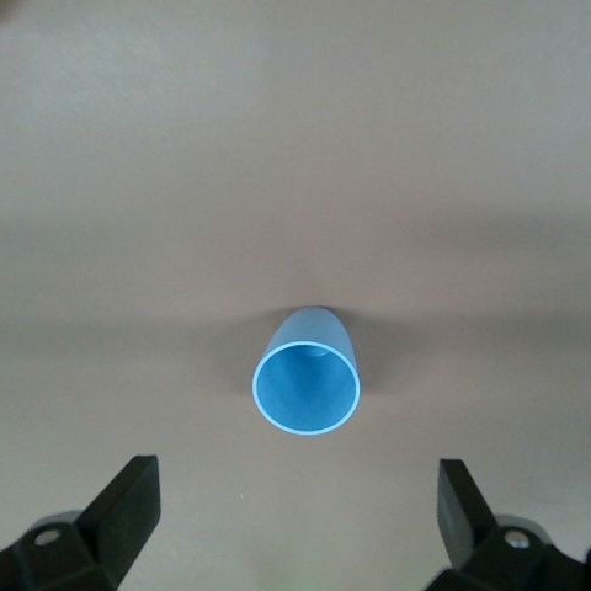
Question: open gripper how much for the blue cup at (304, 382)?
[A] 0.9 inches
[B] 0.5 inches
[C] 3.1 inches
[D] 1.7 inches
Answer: C

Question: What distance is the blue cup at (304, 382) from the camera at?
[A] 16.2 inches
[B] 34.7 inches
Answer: A

